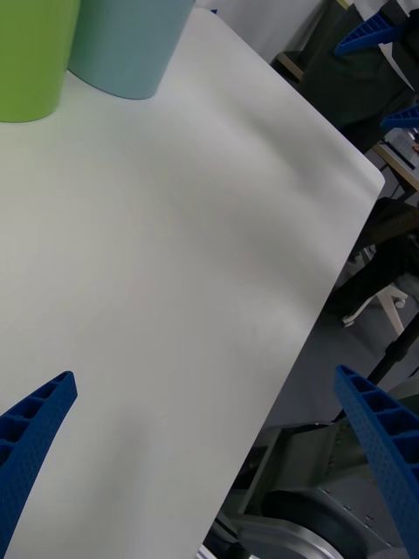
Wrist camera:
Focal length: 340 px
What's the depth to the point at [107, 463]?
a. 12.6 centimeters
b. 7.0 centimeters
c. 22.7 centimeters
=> c.
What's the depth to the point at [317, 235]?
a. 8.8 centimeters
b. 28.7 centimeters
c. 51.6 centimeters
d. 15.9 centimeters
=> c.
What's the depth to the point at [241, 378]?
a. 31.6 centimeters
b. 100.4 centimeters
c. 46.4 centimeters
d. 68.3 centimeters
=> a.
